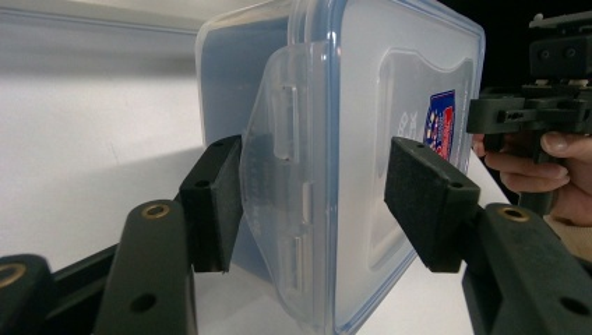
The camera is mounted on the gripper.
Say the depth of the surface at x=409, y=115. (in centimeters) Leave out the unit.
16.4
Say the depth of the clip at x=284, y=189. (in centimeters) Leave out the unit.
9.9
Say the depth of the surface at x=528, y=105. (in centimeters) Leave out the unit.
20.4
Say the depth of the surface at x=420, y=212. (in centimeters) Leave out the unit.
8.5
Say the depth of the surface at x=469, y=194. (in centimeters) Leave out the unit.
7.2
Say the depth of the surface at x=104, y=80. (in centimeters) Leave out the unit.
16.2
